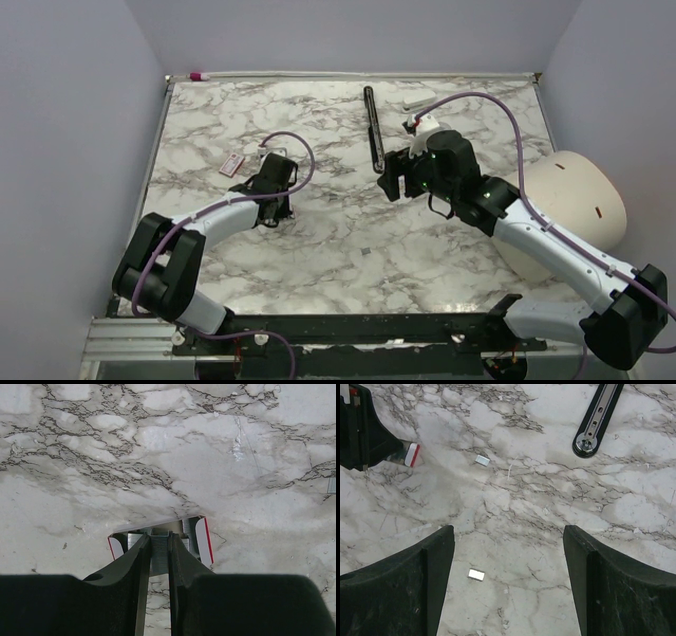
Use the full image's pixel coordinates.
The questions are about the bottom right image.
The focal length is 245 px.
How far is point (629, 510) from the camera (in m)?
0.326
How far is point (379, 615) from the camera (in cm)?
6.7
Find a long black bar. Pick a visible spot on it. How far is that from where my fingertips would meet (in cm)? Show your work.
Where the fingertips would meet: at (508, 529), depth: about 14.9 cm
Long black bar: at (604, 403), depth: about 32.8 cm
Ahead = object depth - fingertip depth = 32.8 - 14.9 = 17.9 cm
Right of the fingertips: about 12.1 cm
Down from the fingertips: about -14.9 cm
Straight-line distance = sqrt(ahead^2 + right^2 + down^2) = sqrt(17.9^2 + 12.1^2 + (-14.9)^2) = 26.2 cm
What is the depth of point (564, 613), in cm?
31.9
